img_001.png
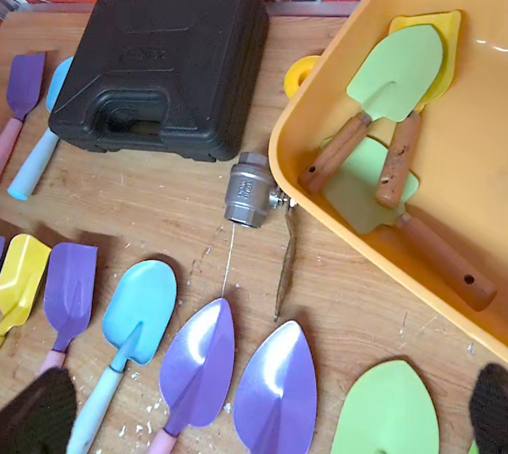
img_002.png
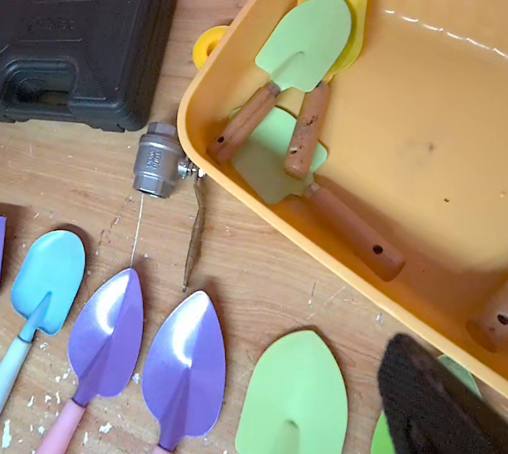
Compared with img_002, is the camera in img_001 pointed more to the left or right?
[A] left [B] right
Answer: [A] left
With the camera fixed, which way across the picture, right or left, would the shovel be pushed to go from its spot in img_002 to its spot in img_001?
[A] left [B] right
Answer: [B] right
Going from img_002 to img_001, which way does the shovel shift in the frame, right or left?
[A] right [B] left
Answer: [A] right
